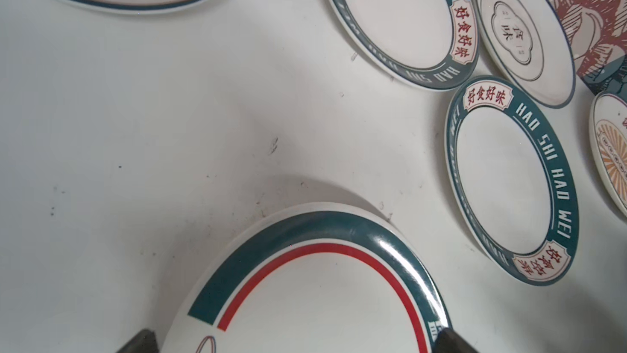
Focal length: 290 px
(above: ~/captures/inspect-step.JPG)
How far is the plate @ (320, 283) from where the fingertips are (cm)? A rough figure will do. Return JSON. {"value_cm": 9}
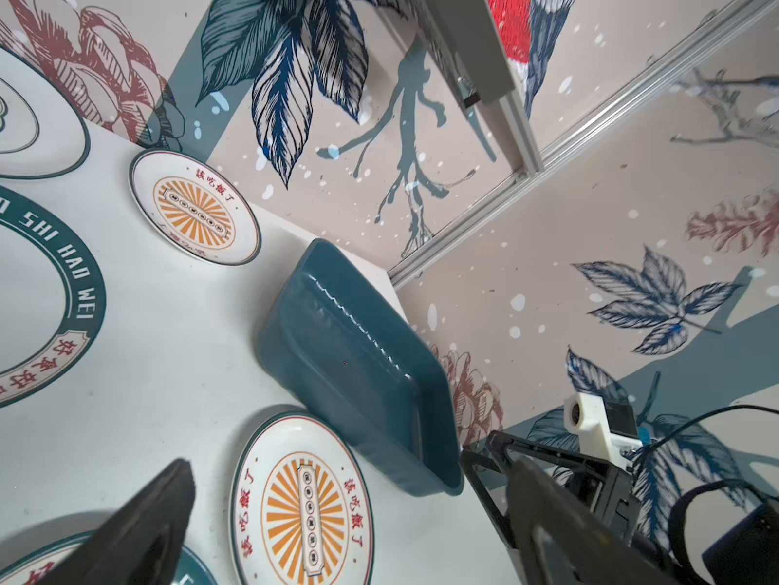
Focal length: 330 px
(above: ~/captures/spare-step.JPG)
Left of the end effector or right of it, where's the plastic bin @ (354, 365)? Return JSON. {"value": "right"}
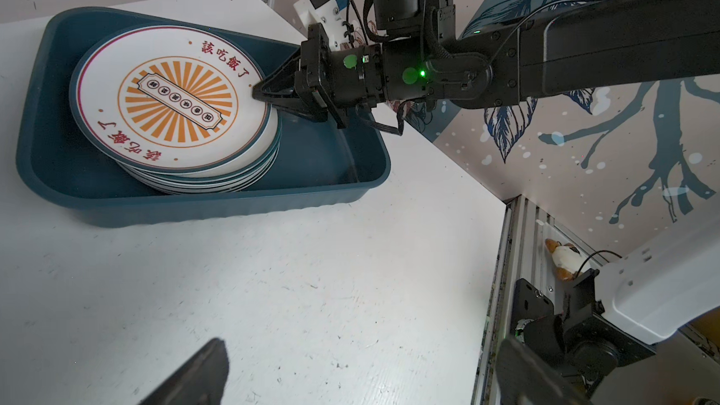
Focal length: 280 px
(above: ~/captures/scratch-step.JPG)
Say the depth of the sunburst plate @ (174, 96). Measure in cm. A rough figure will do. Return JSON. {"value_cm": 31}
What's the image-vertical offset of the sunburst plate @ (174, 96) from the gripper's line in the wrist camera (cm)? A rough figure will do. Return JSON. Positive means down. {"down_cm": -3}
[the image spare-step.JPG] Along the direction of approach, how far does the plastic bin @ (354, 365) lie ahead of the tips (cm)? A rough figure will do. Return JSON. {"value_cm": 35}
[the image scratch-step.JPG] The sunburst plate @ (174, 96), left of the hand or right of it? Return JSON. {"value": "left"}
